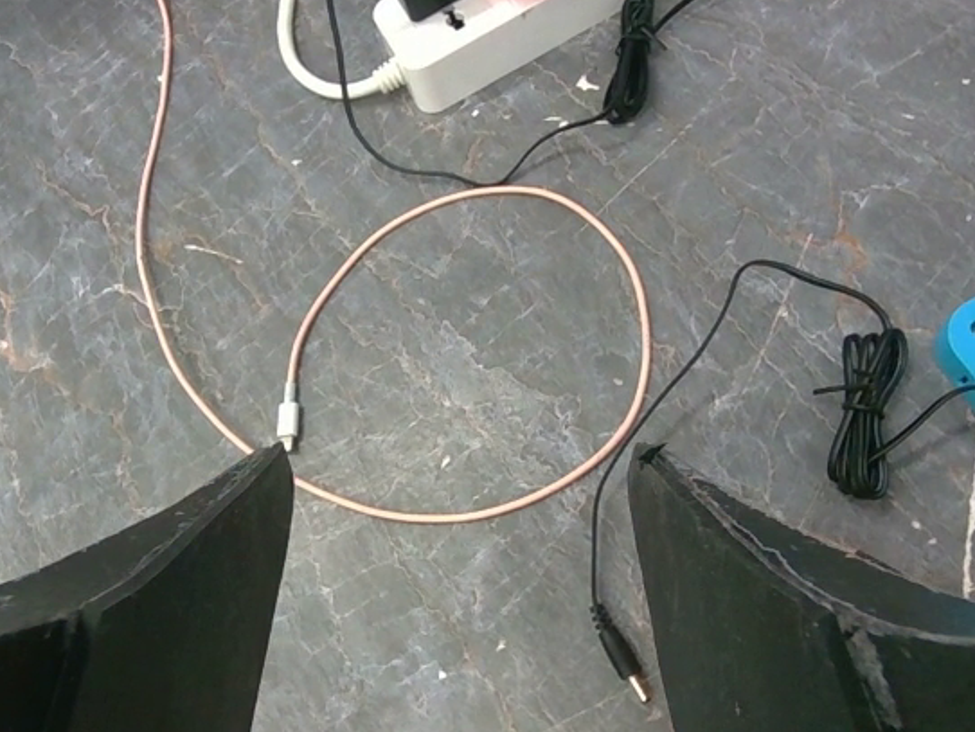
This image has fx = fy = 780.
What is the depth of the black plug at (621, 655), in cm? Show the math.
Physical size ≈ 3.6 cm
Endpoints: (595, 603), (644, 701)
Size in pixels = sqrt((644 - 595)^2 + (701 - 603)^2) = 110 px
Depth = focal length * physical size / size in pixels = 780 * 3.6 / 110 = 25.5 cm
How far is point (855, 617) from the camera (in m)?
0.07
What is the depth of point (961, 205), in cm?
29.8
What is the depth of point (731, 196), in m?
0.32
